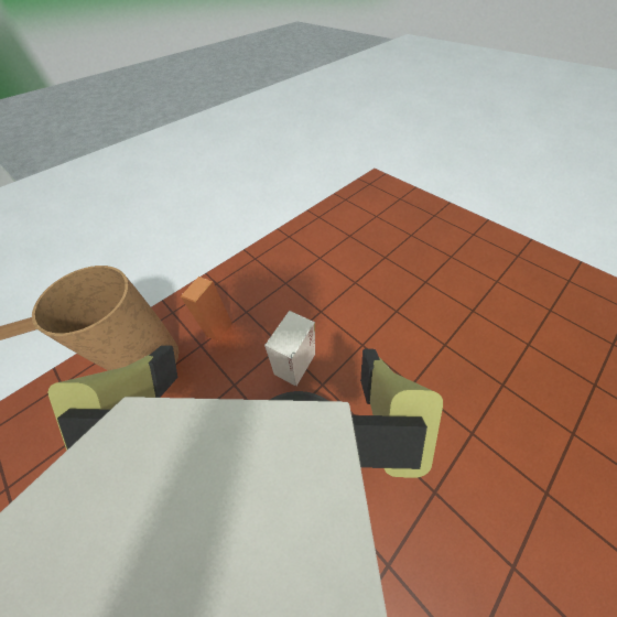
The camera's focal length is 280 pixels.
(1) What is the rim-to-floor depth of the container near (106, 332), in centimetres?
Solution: 7.8
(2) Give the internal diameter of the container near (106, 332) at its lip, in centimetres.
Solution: 4.8
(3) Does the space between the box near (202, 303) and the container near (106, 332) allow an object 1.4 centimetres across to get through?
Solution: Yep.
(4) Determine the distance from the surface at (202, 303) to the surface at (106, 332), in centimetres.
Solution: 5.9
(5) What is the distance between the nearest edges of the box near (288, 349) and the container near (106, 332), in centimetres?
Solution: 7.9
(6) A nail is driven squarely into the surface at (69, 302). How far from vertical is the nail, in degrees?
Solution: 89
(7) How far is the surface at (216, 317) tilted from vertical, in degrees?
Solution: 0
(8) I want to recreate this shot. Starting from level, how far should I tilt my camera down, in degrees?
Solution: 55
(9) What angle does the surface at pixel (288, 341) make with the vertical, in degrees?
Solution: 90
